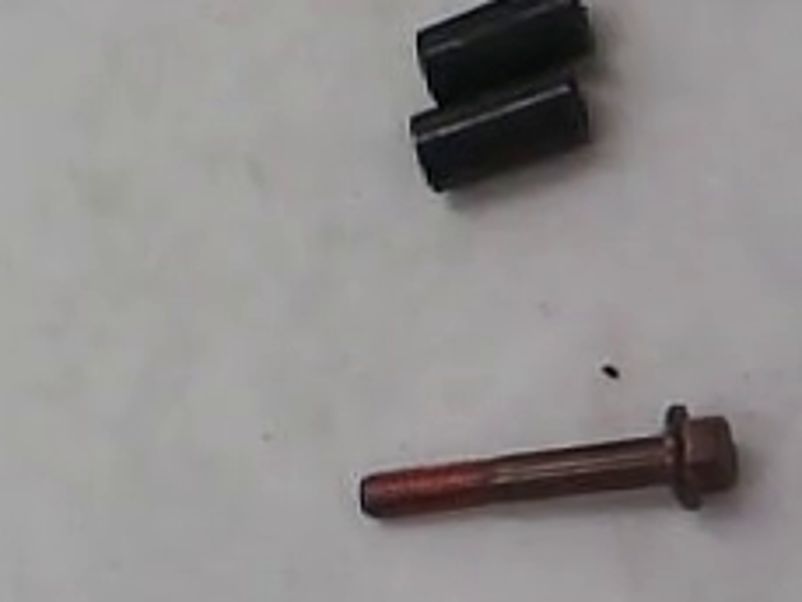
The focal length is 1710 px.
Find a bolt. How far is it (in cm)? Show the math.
Location: (691, 463)
Edge pixels: (427, 467), (735, 456)
Size in pixels = sqrt((735 - 427)^2 + (467 - 456)^2) = 308 px
True size: about 6.2 cm
Depth = focal length * true size / size in pixels = 1710 * 6.2 / 308 = 34.4 cm
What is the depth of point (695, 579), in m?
0.336
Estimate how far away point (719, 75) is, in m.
0.360
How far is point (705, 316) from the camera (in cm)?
34.8
